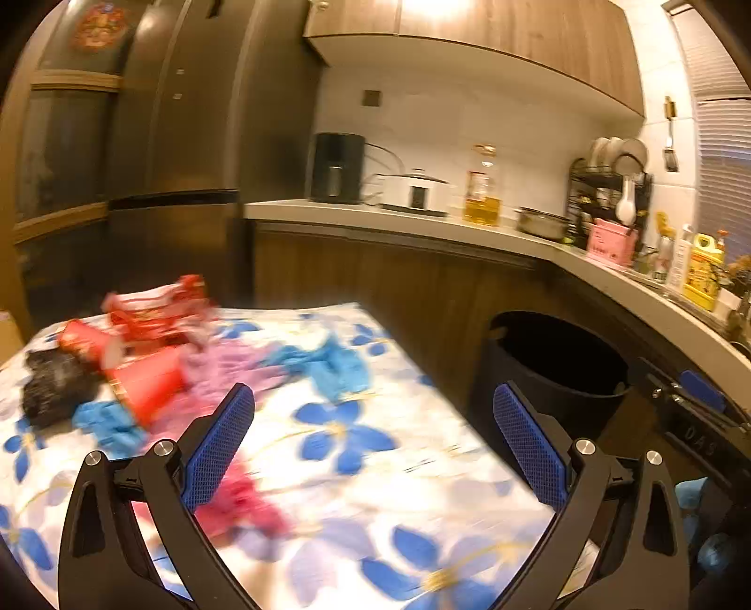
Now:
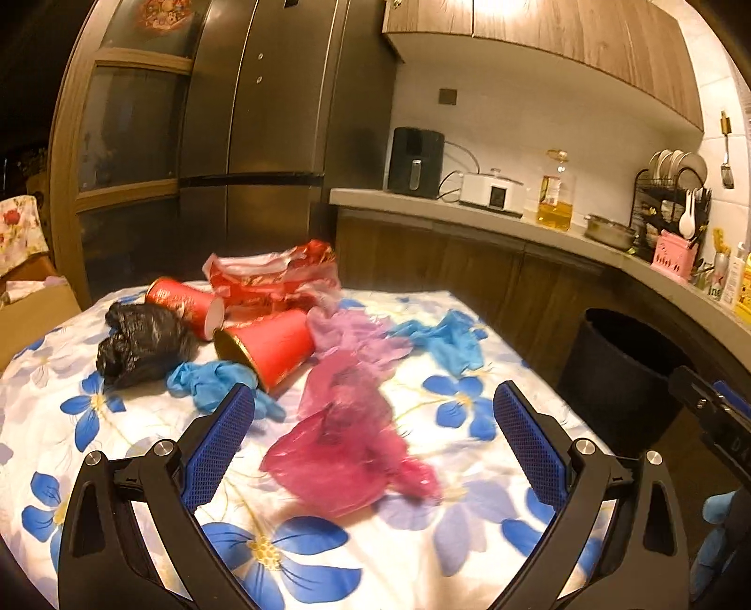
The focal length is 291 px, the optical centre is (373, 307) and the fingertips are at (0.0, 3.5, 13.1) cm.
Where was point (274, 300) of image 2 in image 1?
[156, 336]
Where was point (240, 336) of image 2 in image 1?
[120, 377]
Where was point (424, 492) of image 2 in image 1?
[274, 528]
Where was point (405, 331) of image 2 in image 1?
[279, 358]
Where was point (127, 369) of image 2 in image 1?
[41, 411]
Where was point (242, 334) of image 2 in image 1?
[122, 375]
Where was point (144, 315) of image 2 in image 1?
[51, 361]
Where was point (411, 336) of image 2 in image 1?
[284, 363]
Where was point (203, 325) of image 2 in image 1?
[100, 365]
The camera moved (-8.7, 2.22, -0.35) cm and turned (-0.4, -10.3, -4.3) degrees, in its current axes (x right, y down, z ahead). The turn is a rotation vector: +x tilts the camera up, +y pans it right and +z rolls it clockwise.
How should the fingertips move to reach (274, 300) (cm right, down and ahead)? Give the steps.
Match in image 1: (156, 336)
Lens distortion: too large to triangulate
Estimated depth: about 29.2 cm
Right of the camera: about -10.4 cm
Down from the camera: about -0.7 cm
Offset = (right, down, depth) - fingertips = (-10.4, -0.7, 29.2) - (0.0, 3.5, 13.1) = (-10.4, -4.2, 16.1) cm
Between the fingers? no
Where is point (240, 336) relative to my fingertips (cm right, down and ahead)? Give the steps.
Match in image 1: (120, 377)
Lens distortion: too large to triangulate
Estimated depth: about 22.1 cm
Right of the camera: about -11.0 cm
Down from the camera: about 2.4 cm
Offset = (right, down, depth) - fingertips = (-11.0, 2.4, 22.1) - (0.0, 3.5, 13.1) = (-11.0, -1.1, 9.0) cm
Between the fingers? no
